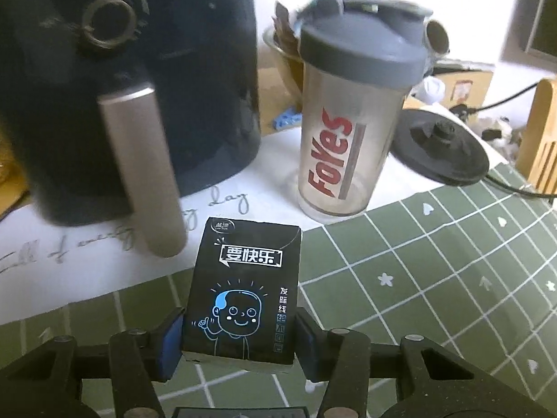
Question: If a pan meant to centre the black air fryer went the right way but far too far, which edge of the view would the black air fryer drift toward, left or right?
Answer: right

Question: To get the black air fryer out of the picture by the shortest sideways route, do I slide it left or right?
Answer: left

